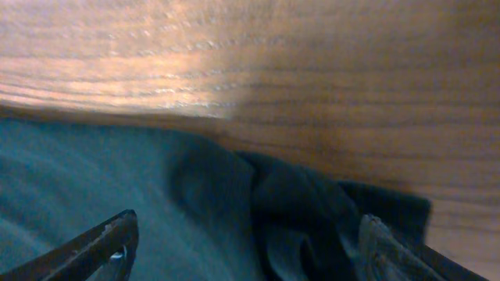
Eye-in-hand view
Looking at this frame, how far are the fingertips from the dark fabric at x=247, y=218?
0.6cm
